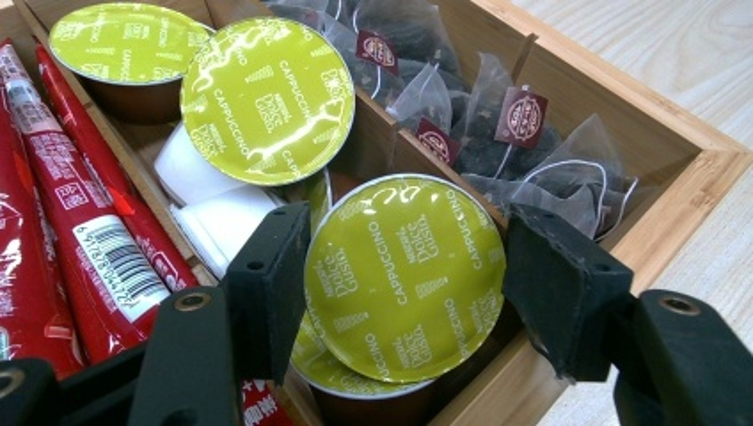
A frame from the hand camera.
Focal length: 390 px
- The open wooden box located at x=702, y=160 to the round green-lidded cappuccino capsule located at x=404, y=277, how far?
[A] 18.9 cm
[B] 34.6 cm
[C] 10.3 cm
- [C] 10.3 cm
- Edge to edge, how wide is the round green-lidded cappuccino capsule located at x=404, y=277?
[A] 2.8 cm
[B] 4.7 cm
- [B] 4.7 cm
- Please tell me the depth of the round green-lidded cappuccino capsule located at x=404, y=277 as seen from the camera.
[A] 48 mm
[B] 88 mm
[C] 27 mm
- [B] 88 mm
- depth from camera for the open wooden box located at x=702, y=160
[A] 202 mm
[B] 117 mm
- [B] 117 mm
